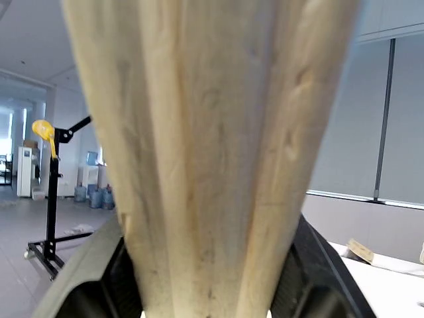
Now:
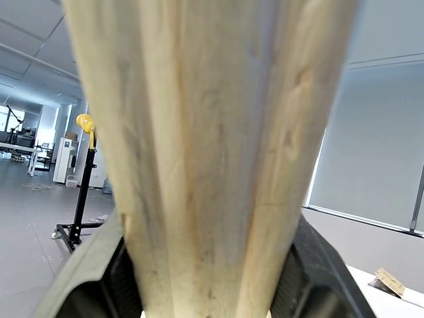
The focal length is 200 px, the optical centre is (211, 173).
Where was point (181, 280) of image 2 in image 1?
moved
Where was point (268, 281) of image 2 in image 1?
moved
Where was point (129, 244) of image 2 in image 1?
on the gripper
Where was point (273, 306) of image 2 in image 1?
on the gripper
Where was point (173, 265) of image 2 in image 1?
moved
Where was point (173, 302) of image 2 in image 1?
moved
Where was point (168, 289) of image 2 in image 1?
moved
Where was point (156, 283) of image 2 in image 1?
moved
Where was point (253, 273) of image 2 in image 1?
moved
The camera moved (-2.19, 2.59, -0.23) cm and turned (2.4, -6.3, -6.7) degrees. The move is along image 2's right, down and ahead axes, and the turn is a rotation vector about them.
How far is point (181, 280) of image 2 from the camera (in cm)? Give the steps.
In image 1: it moved, so can't triangulate
Depth by eye ≈ 6.3 cm
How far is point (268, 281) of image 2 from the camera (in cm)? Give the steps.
In image 1: it moved, so can't triangulate
Depth by eye ≈ 6.3 cm
